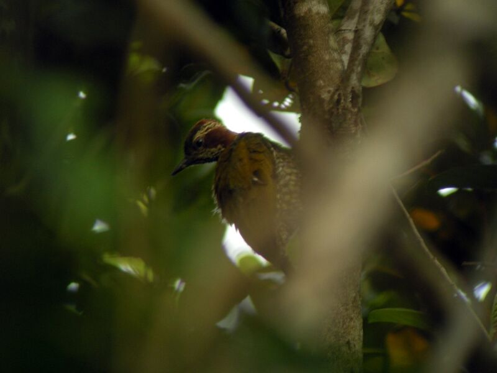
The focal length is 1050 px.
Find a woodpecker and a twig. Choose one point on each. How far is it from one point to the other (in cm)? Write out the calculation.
Woodpecker: pixel (250, 185), depth ≈ 83.7 cm
Twig: pixel (437, 260), depth ≈ 66.6 cm
Offset in the image plane ≈ 12.7 cm
Depth offset = 83.7 − 66.6 = 17.1 cm
Straight-line distance = √(offset in the image plane² + depth offset²) = √(12.7² + 17.1²) = 21.3 cm
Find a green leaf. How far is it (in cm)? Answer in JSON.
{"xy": [400, 317], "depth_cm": 68.4}
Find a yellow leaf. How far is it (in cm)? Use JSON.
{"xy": [405, 347], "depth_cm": 69.2}
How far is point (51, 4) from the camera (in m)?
0.64
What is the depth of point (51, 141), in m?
0.45
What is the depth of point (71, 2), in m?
0.63
